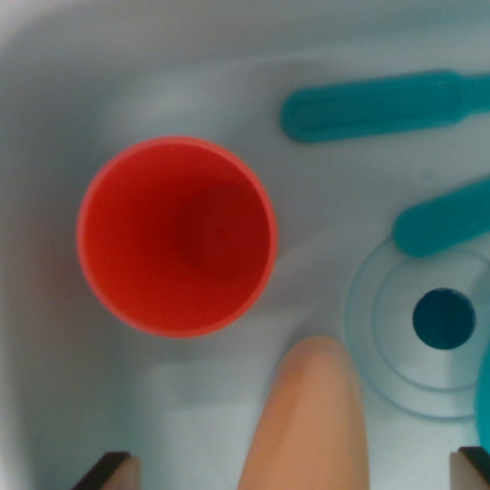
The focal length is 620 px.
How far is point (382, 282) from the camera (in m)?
0.181
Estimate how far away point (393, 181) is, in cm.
17.8
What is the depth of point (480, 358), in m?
0.182
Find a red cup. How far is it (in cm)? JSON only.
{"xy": [177, 235], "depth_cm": 17.6}
